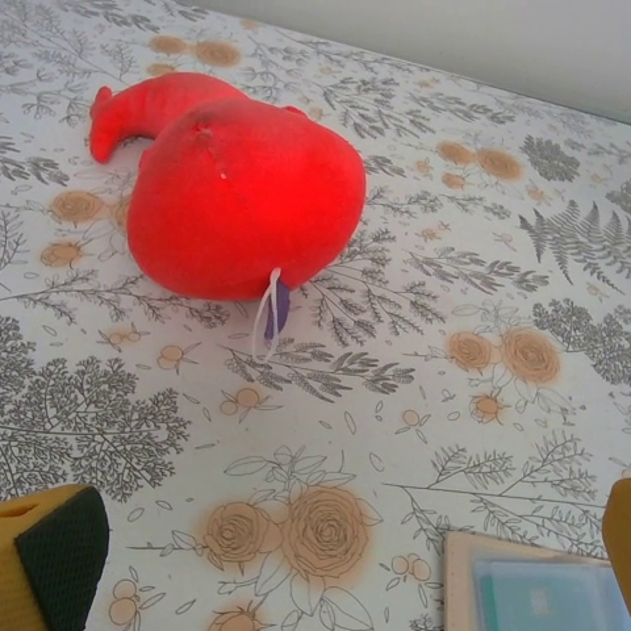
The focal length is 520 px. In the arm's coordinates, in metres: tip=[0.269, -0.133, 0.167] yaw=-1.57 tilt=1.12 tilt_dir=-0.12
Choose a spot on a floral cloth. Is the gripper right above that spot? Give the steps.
Floral cloth: pixel (493, 360)
Where the gripper would land: (263, 626)
Error right in the picture ≈ 0.129 m
Error up in the picture ≈ 0.147 m
Picture right, in the arm's axes = (cos(yaw), sin(yaw)) = (cos(-1.57), sin(-1.57)) = (0.001, -1.000)
Picture up, in the arm's axes = (-sin(yaw), cos(yaw)) = (1.000, 0.001)
Move = error right × picture right + error up × picture up = 0.129 × (0.001, -1.000) + 0.147 × (1.000, 0.001) = (0.147, -0.129) m
New position = tip + move = (0.269, -0.133) + (0.147, -0.129) = (0.416, -0.262) m
Length of the move = √(0.147² + (-0.129)²) = 0.196 m
Lined up (within 0.02 m)? 0.196 ≥ 0.02, so no
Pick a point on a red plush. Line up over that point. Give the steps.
Red plush: pixel (250, 189)
Where the gripper would land: (263, 626)
Error right in the picture ≈ -0.031 m
Error up in the picture ≈ 0.157 m
Picture right, in the arm's axes = (cos(yaw), sin(yaw)) = (cos(-1.57), sin(-1.57)) = (0.001, -1.000)
Picture up, in the arm's axes = (-sin(yaw), cos(yaw)) = (1.000, 0.001)
Move = error right × picture right + error up × picture up = -0.031 × (0.001, -1.000) + 0.157 × (1.000, 0.001) = (0.157, 0.031) m
New position = tip + move = (0.269, -0.133) + (0.157, 0.031) = (0.426, -0.102) m
Length of the move = √(0.157² + 0.031²) = 0.160 m
Lined up to begin with (within 0.02 m)? 0.160 ≥ 0.02, so no
